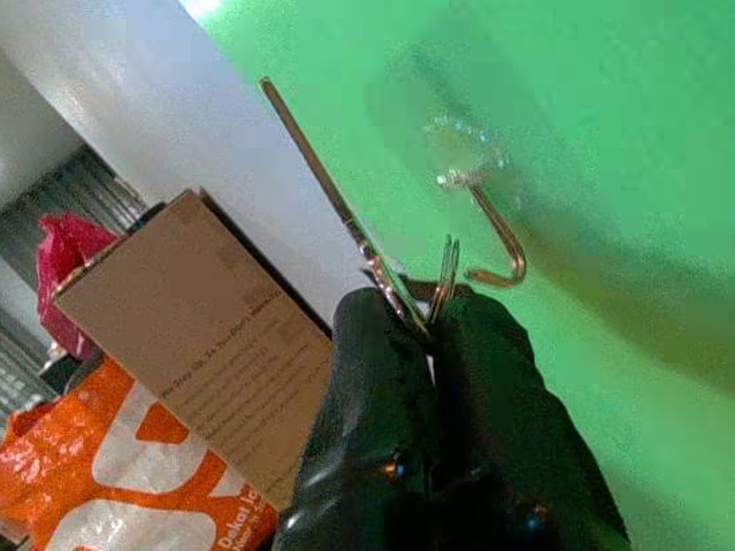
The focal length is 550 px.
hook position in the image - [511, 246]
